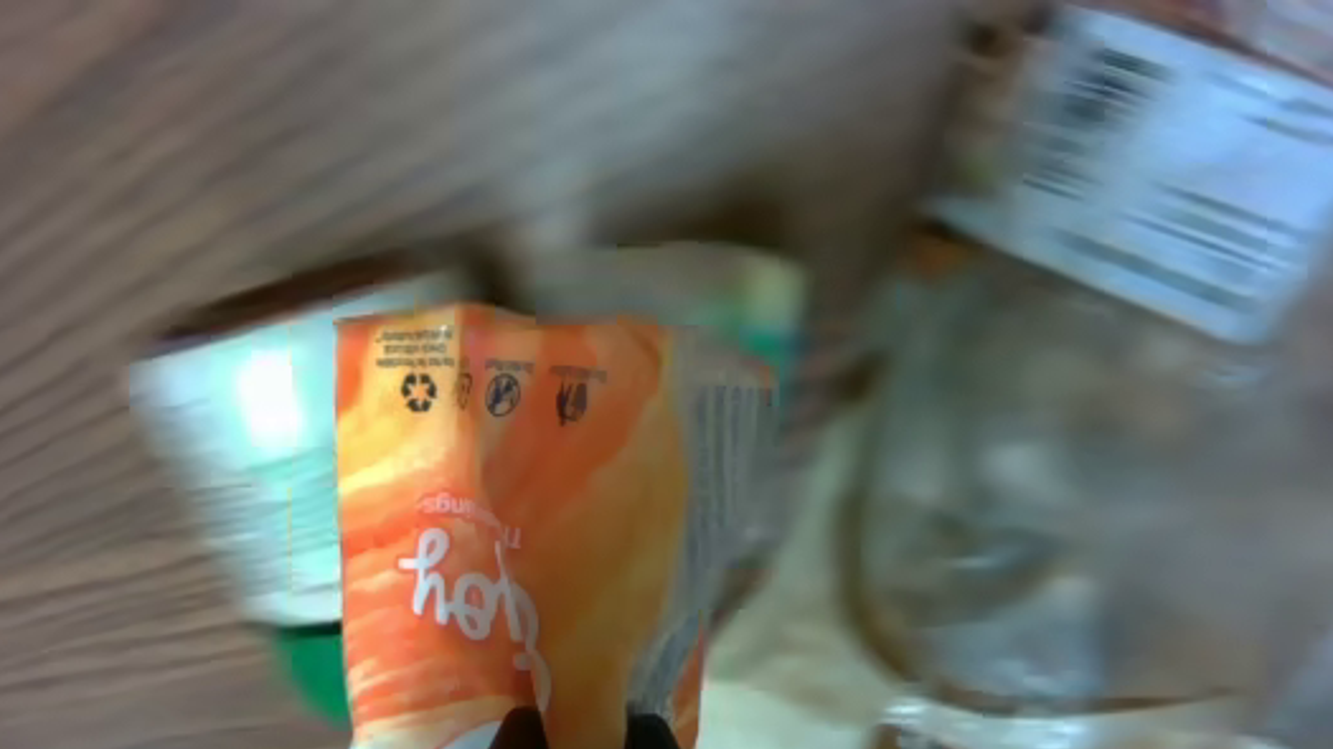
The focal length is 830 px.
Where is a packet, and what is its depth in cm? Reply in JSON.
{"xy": [552, 445], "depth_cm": 8.8}
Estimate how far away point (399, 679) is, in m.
0.09
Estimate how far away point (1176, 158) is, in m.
0.13
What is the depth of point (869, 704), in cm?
18.6
